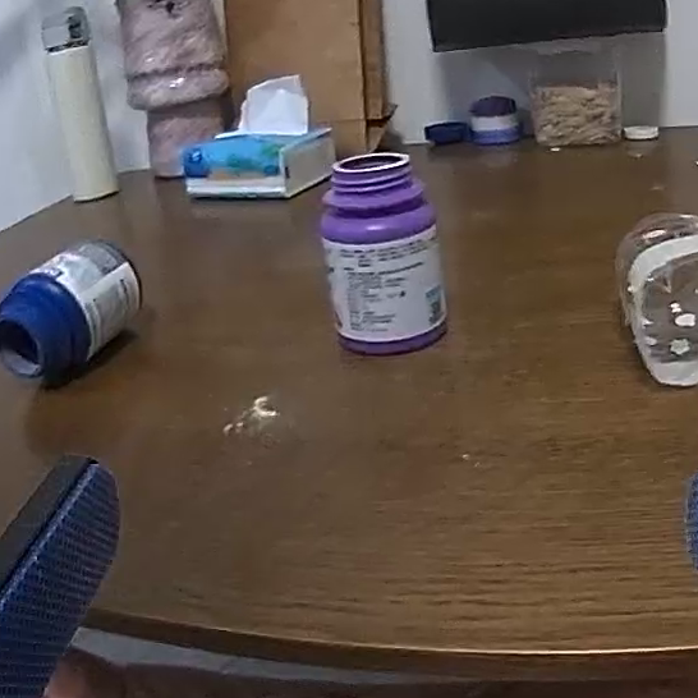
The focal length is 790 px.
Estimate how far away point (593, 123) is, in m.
0.831
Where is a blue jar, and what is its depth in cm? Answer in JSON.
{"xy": [65, 315], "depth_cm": 41.1}
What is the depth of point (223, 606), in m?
0.243
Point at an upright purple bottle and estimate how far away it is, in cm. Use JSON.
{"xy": [385, 272], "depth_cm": 39.9}
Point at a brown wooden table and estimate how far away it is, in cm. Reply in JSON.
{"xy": [481, 526], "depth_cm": 27.2}
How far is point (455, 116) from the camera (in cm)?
96.6
